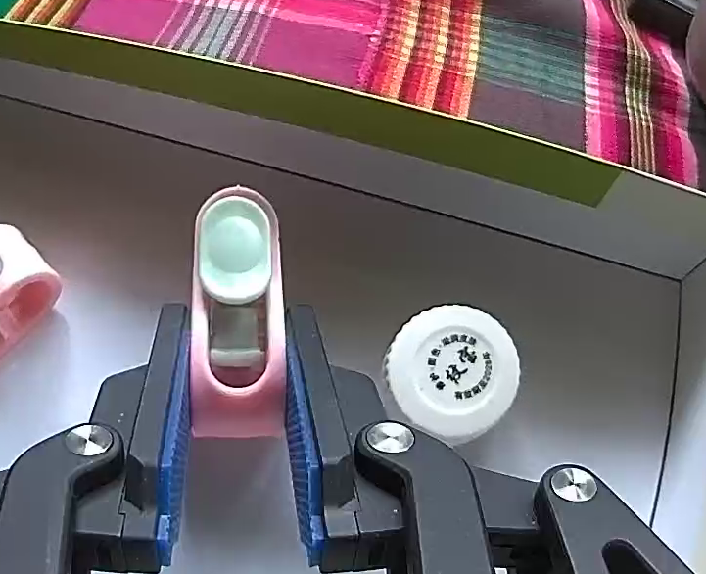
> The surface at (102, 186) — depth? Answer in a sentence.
The range from the camera to the surface at (102, 186) is 14.4 centimeters.
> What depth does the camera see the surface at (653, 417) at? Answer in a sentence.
Seen from the camera, the surface at (653, 417) lies at a depth of 13.2 centimeters.
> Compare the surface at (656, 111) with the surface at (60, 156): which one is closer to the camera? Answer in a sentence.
When the surface at (656, 111) and the surface at (60, 156) are compared by distance to the camera, the closer is the surface at (60, 156).
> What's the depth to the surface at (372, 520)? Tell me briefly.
The depth of the surface at (372, 520) is 7.5 centimeters.
